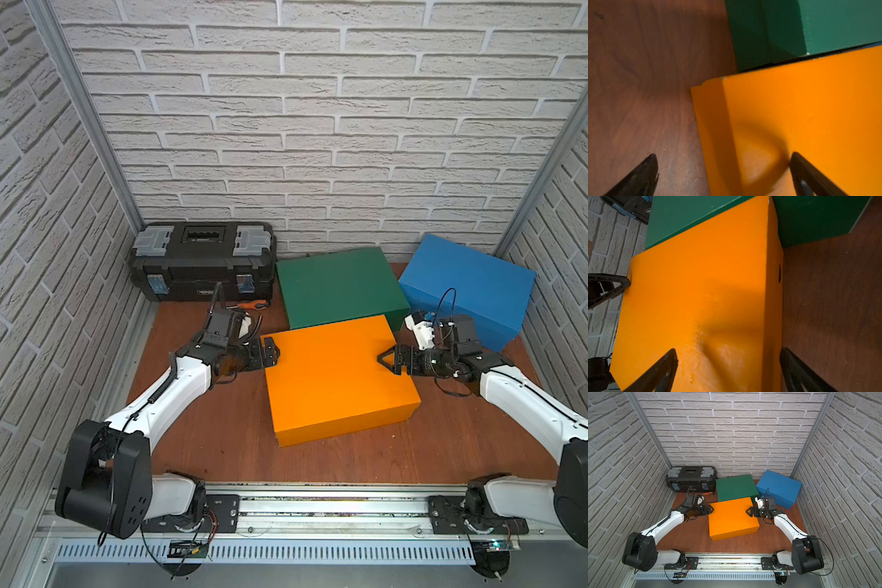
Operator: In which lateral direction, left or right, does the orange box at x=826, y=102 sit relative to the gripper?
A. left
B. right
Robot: B
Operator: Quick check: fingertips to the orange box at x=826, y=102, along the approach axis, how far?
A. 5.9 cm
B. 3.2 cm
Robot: B
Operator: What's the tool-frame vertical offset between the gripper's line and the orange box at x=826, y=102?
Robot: Up by 1.9 cm.
